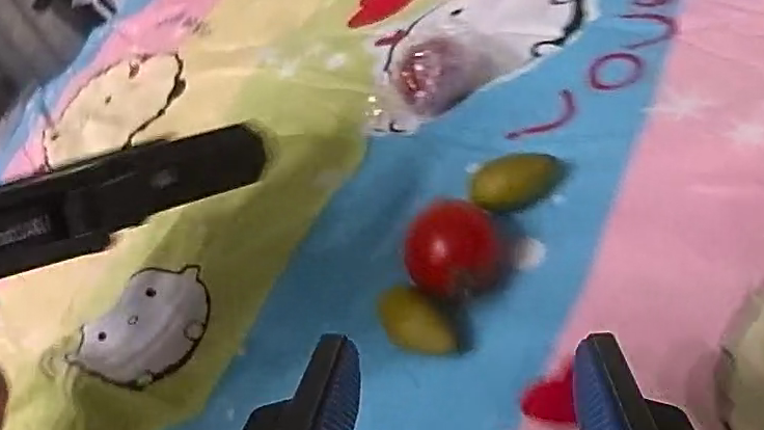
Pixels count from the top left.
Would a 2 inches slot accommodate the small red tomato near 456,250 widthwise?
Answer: yes
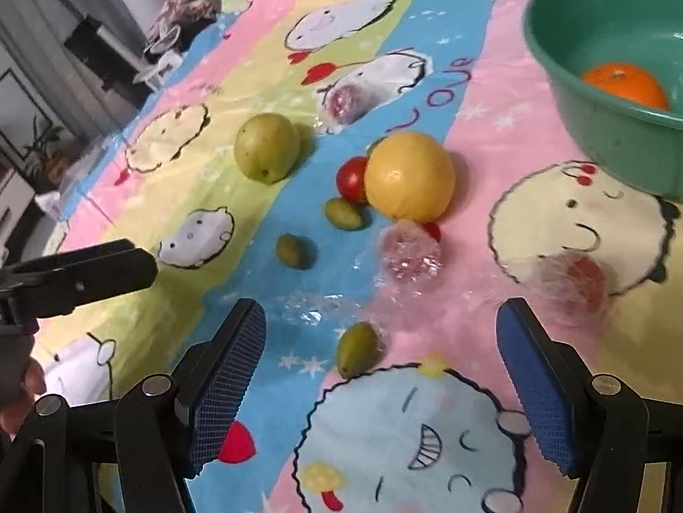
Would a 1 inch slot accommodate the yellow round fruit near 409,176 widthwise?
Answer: no
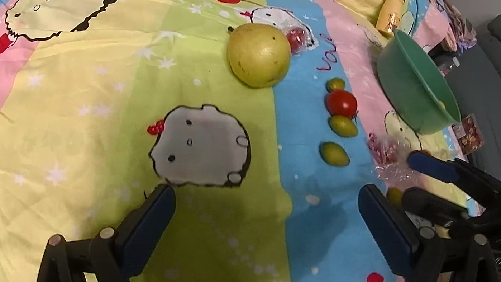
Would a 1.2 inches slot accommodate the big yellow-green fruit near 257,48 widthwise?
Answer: no
